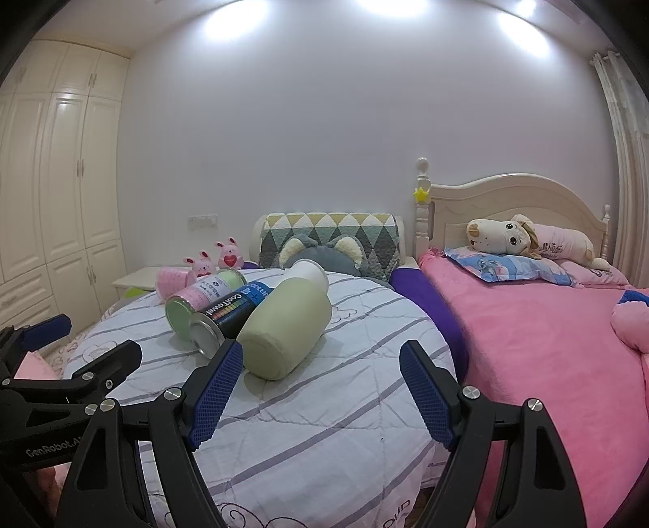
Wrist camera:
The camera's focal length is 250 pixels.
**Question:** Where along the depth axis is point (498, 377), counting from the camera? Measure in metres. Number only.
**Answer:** 0.404

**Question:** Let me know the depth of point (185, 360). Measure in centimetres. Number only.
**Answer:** 25.2

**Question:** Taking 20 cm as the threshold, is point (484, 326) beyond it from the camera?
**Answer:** Yes

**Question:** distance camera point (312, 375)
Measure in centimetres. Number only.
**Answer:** 23.5

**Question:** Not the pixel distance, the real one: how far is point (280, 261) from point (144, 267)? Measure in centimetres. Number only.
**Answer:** 126.8

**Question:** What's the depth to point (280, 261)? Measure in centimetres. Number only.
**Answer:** 109.6

